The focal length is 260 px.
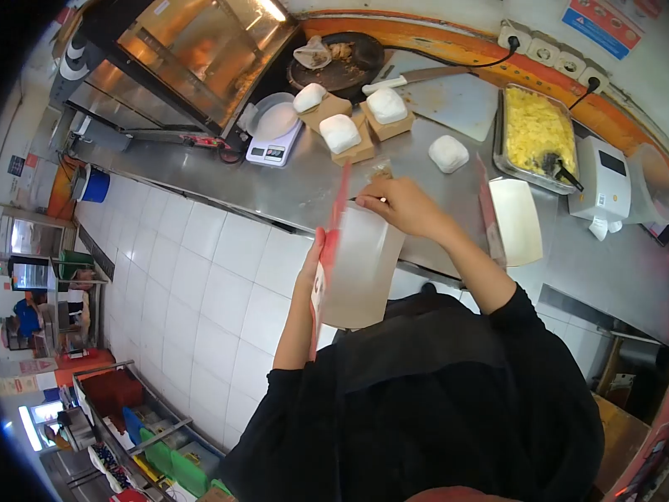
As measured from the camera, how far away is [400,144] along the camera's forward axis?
0.625m

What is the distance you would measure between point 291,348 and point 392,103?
540 millimetres

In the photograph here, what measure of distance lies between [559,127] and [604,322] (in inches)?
47.99

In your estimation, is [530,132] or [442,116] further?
[442,116]

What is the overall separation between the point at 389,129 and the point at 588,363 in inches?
67.54

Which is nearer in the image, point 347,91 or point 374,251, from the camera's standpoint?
point 374,251

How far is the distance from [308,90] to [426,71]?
35.5cm

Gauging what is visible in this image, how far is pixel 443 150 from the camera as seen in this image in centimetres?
51.9

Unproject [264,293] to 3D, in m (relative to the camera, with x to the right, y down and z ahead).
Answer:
(-0.454, 0.269, 1.593)

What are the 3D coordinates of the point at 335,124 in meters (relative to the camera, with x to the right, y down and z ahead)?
(-0.005, -0.279, 0.520)

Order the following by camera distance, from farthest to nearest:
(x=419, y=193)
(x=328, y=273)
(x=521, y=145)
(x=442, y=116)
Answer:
1. (x=442, y=116)
2. (x=521, y=145)
3. (x=328, y=273)
4. (x=419, y=193)

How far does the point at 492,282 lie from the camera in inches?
12.07

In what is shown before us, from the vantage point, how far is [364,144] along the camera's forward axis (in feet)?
1.811

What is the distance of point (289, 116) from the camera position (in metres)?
0.638

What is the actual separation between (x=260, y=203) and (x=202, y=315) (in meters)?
1.477

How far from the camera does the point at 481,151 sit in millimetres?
540

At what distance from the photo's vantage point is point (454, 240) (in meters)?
0.304

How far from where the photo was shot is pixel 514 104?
0.471 meters

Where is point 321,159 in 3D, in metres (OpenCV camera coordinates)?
(-0.041, -0.246, 0.669)

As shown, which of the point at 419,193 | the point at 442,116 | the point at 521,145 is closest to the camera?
the point at 419,193

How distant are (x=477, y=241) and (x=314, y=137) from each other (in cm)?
52.6

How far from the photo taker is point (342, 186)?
0.633 metres
